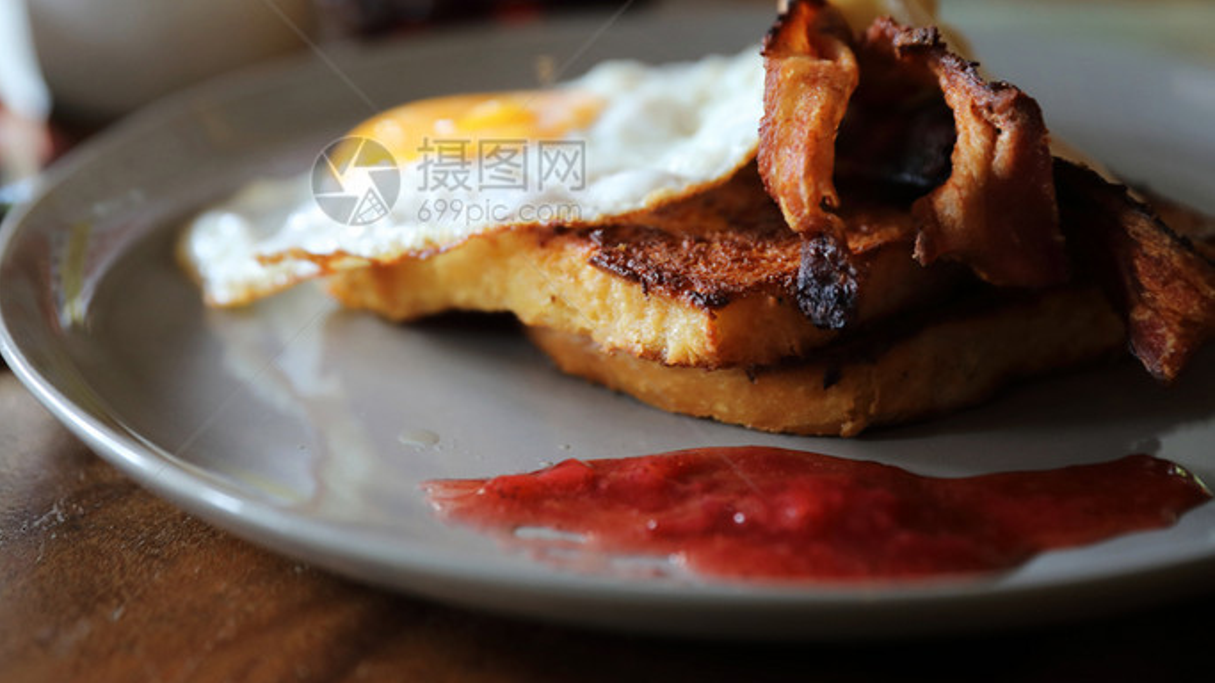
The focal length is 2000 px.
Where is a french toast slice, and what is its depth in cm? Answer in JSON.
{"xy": [660, 278], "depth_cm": 29.7}
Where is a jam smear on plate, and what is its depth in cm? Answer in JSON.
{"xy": [815, 511], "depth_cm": 26.0}
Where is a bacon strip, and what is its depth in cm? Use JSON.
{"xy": [808, 144], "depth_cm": 29.2}
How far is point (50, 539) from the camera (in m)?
0.28
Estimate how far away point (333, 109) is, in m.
0.41
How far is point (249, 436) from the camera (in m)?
0.29
